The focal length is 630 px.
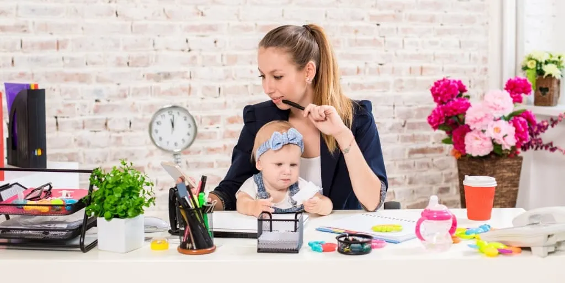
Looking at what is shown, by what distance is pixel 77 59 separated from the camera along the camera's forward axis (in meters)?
3.36

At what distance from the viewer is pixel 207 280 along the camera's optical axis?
1401 millimetres

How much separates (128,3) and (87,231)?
6.59ft

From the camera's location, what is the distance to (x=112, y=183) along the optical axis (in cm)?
150

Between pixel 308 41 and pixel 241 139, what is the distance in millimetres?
436

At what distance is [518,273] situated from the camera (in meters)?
1.42

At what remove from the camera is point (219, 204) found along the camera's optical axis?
2174 mm

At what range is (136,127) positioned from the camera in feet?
11.3

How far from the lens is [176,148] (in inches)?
136

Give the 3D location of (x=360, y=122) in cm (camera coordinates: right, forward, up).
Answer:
(28, 223, 7)

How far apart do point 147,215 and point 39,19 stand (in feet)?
6.19

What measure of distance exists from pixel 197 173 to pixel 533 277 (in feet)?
7.69

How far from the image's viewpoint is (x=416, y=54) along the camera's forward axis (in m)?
3.73

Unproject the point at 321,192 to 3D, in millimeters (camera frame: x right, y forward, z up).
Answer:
(136, 2184, -176)

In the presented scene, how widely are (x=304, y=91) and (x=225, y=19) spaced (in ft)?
4.60

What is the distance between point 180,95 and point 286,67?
1.43 metres

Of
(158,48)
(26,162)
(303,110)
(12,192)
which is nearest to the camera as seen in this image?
(12,192)

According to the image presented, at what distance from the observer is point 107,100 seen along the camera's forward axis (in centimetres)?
340

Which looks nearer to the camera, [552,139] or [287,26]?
[287,26]

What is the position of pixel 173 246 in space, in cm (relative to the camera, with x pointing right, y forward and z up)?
(-27, 154, -26)

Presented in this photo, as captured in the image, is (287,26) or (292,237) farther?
(287,26)

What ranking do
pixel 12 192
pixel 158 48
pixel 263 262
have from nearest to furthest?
pixel 263 262 → pixel 12 192 → pixel 158 48

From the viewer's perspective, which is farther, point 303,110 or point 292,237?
point 303,110
